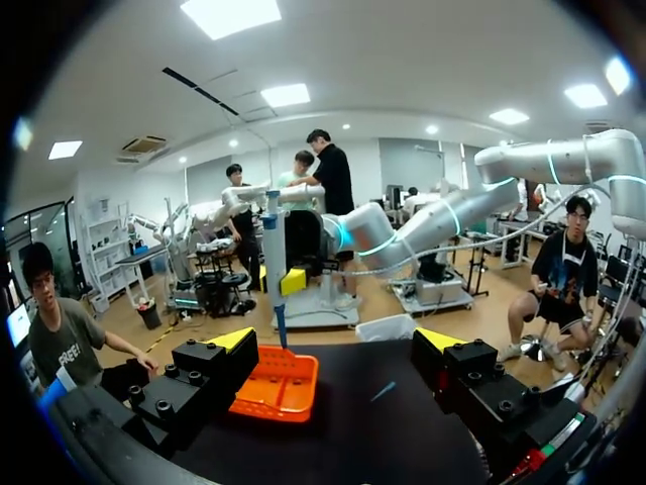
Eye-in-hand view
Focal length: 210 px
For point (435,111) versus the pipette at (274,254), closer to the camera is the pipette at (274,254).
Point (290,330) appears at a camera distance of 1.86 metres.
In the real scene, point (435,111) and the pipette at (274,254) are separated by 4.10 metres, point to point.
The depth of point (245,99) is 2.17 metres.
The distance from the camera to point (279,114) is 2.97 metres.
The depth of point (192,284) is 2.17 metres.
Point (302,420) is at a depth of 0.31 metres.
